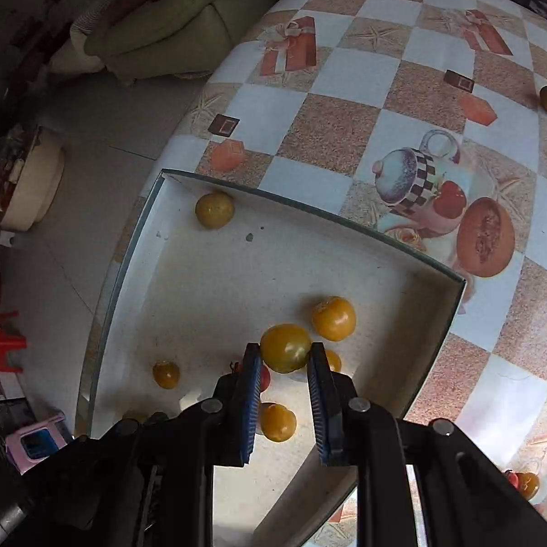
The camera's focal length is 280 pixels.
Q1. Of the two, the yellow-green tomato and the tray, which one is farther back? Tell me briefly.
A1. The tray is deeper.

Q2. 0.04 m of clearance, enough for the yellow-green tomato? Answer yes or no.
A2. Yes

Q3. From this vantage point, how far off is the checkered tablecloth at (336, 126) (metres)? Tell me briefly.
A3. Approximately 0.180 m.

